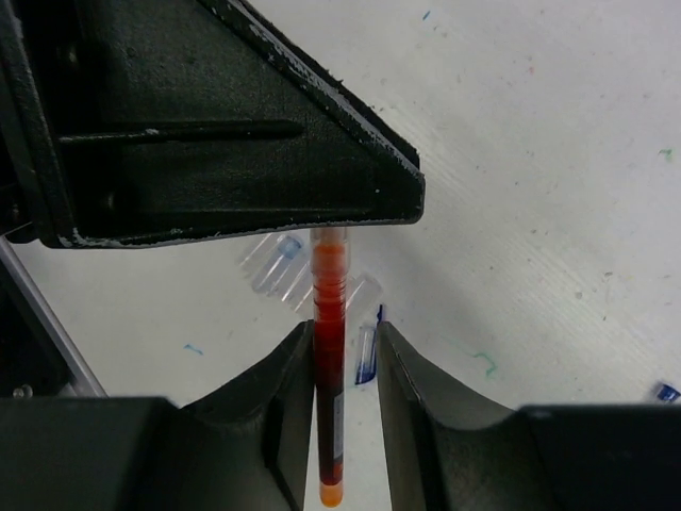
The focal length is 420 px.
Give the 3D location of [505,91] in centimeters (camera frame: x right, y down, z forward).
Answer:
(9.2, -10.0, 24.4)

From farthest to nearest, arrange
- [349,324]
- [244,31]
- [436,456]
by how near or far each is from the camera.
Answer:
[349,324] > [244,31] > [436,456]

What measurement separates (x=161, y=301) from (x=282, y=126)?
0.253 m

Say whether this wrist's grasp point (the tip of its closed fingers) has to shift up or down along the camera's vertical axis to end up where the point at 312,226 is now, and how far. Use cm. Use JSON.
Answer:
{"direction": "up", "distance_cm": 2.6}

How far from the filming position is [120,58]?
84 millimetres

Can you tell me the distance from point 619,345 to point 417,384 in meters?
0.185

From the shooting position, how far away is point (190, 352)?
0.295m

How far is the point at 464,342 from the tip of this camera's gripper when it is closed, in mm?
120

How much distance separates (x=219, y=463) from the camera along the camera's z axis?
0.047 meters

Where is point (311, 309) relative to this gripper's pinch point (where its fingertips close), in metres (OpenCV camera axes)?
(-0.023, 0.012, 0.121)

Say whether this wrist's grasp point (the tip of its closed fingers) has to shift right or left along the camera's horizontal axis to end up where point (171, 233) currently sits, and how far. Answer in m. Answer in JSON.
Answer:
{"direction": "left", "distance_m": 0.038}

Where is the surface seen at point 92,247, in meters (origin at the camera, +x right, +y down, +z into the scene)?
(-0.054, -0.003, 0.088)

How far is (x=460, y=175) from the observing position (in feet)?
0.816

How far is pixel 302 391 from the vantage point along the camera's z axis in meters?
0.106

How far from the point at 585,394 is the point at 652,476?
227mm

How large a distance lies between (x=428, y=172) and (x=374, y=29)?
103 millimetres

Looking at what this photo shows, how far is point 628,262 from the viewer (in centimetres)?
22.1

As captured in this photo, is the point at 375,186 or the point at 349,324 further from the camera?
the point at 349,324

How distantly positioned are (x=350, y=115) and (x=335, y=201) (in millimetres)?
20

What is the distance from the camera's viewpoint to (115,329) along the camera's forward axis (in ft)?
1.035

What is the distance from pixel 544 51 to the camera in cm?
23.9

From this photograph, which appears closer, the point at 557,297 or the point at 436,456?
the point at 436,456

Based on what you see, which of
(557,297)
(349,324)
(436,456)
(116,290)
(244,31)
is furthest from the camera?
(116,290)

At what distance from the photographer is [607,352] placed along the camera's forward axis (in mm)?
222

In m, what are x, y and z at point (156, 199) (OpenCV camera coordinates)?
(-0.044, -0.014, 0.096)

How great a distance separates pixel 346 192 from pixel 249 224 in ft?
0.078

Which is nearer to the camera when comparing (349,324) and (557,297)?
(557,297)
